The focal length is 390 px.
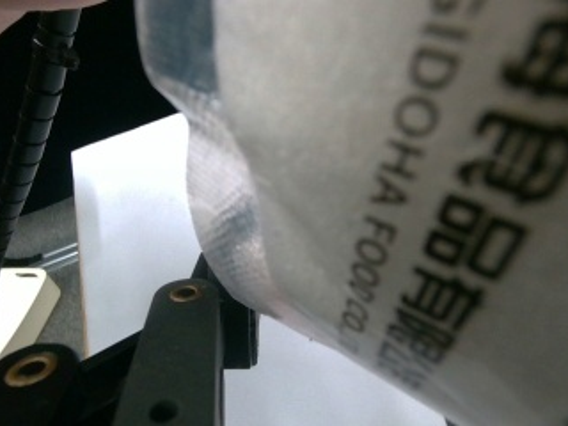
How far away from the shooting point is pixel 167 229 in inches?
10.93

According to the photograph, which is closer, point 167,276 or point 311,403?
point 311,403

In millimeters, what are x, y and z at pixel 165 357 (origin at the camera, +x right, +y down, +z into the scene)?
(-20, 25, 66)

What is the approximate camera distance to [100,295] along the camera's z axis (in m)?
0.25

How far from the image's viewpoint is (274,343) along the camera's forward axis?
20.6cm

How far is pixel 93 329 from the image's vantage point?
9.06 inches

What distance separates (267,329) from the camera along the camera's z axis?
0.21 meters

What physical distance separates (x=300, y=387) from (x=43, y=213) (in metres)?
1.45

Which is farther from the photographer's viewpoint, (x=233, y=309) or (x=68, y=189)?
(x=68, y=189)

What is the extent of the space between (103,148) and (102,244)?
12.4cm

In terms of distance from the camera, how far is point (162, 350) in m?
0.07

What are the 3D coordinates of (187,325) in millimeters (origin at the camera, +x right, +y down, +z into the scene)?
(-19, 22, 74)

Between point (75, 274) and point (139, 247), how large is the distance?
3.410 ft

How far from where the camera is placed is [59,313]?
106.3 cm

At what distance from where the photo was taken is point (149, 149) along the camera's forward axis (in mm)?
348

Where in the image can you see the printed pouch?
(441, 178)

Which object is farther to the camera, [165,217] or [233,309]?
[165,217]

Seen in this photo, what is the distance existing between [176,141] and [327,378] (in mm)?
248
